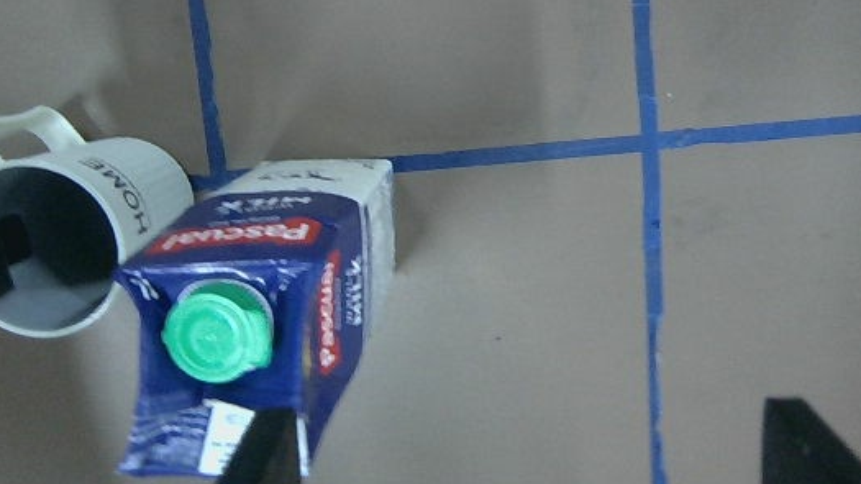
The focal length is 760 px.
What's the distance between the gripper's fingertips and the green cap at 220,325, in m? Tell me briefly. Looks like 0.121 meters.
